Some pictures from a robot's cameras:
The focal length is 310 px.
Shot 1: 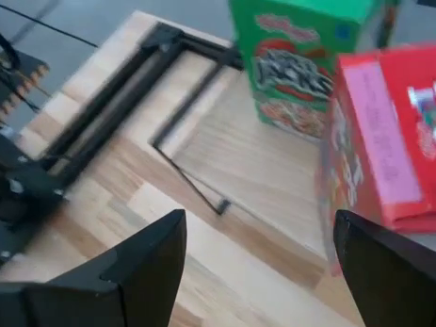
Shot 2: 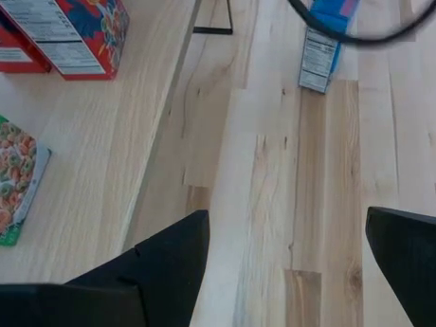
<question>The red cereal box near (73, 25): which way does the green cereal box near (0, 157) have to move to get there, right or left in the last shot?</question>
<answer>right</answer>
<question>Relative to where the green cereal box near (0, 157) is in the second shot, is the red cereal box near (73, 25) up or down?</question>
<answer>up</answer>
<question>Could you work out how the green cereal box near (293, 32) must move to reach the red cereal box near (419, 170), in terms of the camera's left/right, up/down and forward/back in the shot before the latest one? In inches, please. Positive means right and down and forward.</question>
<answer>(1.1, 2.8, -2.4)</answer>
